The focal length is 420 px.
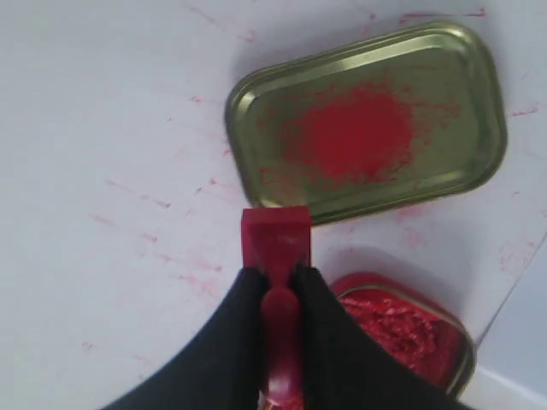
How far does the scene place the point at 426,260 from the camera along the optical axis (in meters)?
0.231

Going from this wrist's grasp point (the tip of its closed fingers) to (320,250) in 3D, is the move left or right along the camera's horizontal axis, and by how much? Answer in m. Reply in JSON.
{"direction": "right", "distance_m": 0.025}

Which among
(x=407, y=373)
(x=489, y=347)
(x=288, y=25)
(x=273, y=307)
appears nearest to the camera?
(x=407, y=373)

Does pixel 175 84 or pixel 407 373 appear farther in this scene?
pixel 175 84

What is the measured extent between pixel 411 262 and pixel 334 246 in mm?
43

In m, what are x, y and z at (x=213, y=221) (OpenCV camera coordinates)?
(-0.033, 0.020, 0.233)

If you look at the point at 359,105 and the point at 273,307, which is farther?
the point at 359,105

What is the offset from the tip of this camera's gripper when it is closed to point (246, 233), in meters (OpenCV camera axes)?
(-0.009, -0.018, 0.000)

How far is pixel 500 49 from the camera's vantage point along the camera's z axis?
21.4 centimetres

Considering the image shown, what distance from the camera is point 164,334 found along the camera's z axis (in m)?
0.245

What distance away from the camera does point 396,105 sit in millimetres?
220

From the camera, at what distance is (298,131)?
0.222 metres

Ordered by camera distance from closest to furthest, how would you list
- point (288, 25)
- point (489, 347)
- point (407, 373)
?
point (407, 373)
point (288, 25)
point (489, 347)

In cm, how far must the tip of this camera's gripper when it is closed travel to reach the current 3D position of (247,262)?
1.3

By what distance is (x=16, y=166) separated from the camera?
235mm

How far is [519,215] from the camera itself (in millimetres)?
226

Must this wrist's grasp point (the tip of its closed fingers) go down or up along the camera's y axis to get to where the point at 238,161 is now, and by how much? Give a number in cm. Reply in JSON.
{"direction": "up", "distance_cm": 4.5}

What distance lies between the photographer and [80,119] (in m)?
0.228

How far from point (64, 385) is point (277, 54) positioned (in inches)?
9.01

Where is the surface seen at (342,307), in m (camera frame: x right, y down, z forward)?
(0.015, 0.027, 0.093)

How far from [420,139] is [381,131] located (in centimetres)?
2.1

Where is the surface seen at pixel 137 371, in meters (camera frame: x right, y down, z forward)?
(-0.080, 0.109, 0.250)

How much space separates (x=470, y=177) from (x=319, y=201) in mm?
78

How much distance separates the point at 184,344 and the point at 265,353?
0.160 m

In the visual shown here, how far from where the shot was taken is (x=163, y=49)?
0.220 m

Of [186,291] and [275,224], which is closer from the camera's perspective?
[275,224]

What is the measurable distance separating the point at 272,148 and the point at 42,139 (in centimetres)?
12.6
